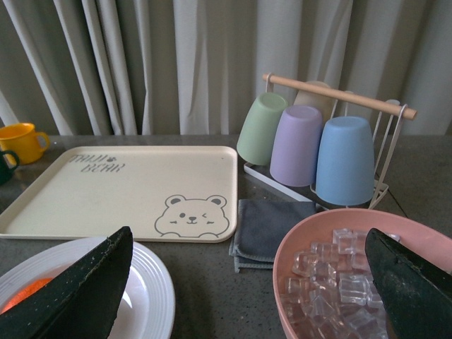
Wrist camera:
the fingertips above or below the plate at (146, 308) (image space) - above
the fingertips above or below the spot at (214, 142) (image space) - below
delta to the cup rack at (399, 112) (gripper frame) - 21.0cm to the right; 4.1cm down; 26.8cm forward
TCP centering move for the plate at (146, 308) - 9.3cm to the left; 20.5cm down
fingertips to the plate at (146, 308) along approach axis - 10.9cm
